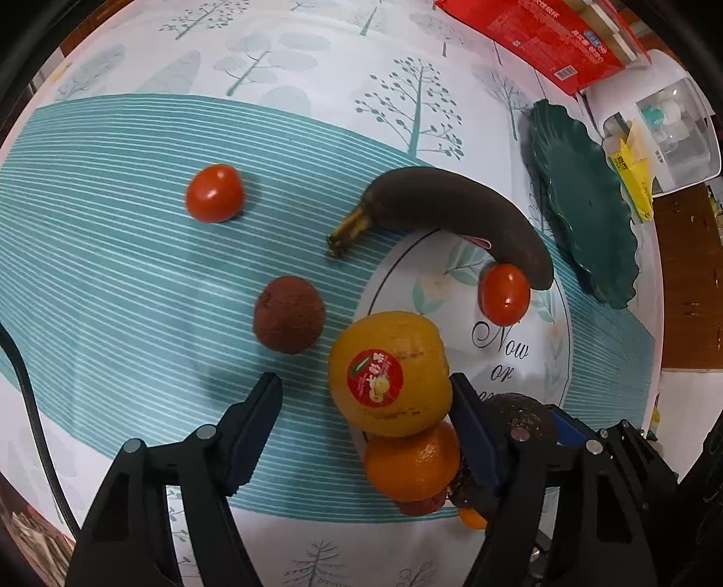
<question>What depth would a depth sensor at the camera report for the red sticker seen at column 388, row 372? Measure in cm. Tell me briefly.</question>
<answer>8.7 centimetres or so.</answer>
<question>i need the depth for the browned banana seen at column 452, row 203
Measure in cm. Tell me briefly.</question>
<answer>13.0 centimetres, roughly.</answer>
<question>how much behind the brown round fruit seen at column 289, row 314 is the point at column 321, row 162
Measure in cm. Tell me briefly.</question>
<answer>3.7 centimetres, approximately.</answer>
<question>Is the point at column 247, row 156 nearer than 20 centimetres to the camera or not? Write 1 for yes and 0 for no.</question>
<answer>1</answer>
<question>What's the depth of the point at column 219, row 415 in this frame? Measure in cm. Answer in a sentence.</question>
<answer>It's 11.6 centimetres away.</answer>
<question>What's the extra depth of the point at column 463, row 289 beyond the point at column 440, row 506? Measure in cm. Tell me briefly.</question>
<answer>4.2 centimetres.</answer>
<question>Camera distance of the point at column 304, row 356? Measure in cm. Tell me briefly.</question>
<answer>13.1 centimetres or so.</answer>
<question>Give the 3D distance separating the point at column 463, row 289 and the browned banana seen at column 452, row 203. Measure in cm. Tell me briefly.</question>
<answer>About 5.4 centimetres, straight-line.</answer>
